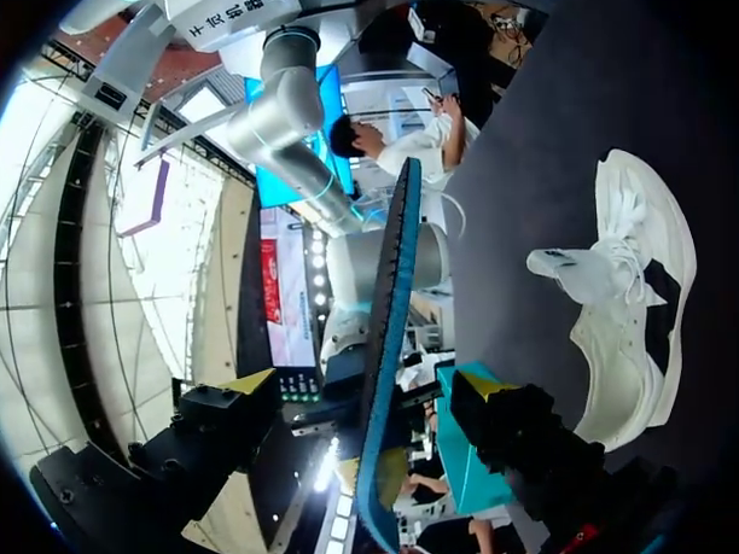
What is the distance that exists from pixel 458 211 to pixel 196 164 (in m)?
5.58

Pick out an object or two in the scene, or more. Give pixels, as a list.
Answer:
- insole (388,344)

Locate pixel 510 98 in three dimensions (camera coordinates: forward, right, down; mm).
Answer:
(349, 274, -346)

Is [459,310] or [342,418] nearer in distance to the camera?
[342,418]

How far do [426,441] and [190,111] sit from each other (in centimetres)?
451.8

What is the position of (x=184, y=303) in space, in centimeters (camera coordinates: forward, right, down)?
(449.0, -403.9, 57.9)

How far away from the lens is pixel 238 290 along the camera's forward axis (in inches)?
215.95

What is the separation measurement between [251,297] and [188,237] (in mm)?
2166

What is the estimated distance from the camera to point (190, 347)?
4498 mm

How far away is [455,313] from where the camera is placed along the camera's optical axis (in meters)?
1.01

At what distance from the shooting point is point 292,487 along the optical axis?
15.777ft

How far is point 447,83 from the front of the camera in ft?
3.38

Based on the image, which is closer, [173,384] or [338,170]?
[338,170]

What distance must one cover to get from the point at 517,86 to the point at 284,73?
424mm

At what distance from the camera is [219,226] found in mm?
5115

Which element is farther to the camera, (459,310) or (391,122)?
(391,122)

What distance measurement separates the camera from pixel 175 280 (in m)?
4.20

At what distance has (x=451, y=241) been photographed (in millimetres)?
987
